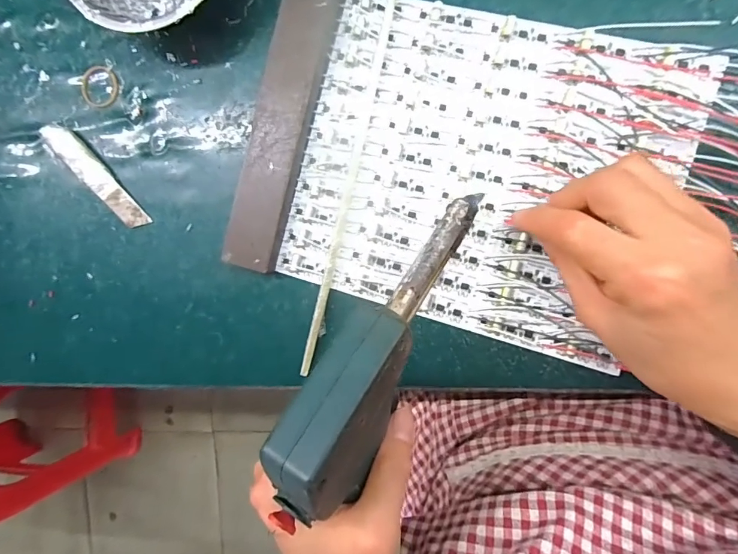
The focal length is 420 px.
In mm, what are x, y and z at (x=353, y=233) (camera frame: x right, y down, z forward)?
(-11, -30, 285)

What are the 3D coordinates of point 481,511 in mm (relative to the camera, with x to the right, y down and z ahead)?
(69, 145, 271)

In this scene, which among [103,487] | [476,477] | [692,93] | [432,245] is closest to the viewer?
[432,245]

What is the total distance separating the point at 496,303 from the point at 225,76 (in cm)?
24.2

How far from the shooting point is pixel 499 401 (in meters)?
0.35

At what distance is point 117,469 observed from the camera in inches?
46.69

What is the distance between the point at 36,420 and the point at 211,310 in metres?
0.93

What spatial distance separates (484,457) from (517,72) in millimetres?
287

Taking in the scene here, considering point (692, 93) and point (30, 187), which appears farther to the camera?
point (30, 187)

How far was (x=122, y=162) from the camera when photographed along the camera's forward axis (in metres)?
0.30

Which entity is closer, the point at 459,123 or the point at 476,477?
the point at 459,123

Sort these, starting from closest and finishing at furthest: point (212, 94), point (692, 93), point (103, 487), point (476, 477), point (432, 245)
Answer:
point (432, 245) → point (692, 93) → point (212, 94) → point (476, 477) → point (103, 487)

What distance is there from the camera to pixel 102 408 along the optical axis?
1.08m

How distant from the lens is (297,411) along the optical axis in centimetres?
16.9

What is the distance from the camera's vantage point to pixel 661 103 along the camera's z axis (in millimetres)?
254

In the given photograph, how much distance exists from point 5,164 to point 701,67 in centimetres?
48.4

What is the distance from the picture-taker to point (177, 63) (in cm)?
28.7

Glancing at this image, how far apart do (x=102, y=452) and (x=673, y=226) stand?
136.3 centimetres

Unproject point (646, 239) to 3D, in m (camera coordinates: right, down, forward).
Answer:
(0.119, -0.017, 0.188)

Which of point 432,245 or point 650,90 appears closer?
point 432,245

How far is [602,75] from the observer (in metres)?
0.26

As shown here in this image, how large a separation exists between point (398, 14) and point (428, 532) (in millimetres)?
339

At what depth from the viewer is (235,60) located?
283mm
